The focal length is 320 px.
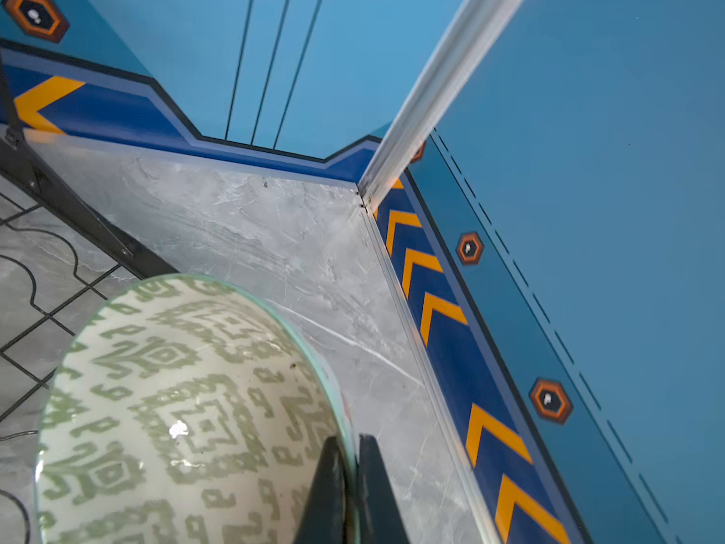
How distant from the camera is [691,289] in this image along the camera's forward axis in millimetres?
280

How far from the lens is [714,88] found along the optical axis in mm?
269

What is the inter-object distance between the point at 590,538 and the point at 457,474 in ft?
0.438

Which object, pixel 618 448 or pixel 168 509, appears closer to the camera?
pixel 168 509

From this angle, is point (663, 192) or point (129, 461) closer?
point (129, 461)

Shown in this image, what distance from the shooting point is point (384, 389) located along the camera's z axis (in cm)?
39.8

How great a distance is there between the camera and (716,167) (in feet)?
0.880

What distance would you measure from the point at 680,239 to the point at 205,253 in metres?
0.466

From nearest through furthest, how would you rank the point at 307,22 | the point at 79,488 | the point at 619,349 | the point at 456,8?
the point at 79,488 < the point at 619,349 < the point at 307,22 < the point at 456,8

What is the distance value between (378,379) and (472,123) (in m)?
0.350

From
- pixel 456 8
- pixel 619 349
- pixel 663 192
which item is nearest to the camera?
pixel 663 192

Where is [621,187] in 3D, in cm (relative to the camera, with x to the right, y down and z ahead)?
(24.9, -7.6, 31.9)

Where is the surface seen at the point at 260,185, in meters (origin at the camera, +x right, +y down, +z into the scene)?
(-0.154, -0.121, 0.477)

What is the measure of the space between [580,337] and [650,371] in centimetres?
5.9

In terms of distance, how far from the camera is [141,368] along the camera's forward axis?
12.6 cm

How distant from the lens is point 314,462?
0.128 m

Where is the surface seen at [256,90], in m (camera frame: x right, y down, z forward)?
(-0.143, -0.228, 0.428)

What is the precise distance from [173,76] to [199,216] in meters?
0.159

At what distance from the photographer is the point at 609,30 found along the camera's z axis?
0.326 meters

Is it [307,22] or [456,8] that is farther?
[456,8]

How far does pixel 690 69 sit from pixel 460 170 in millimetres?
238

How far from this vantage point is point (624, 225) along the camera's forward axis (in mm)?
317

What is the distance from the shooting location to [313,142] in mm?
523
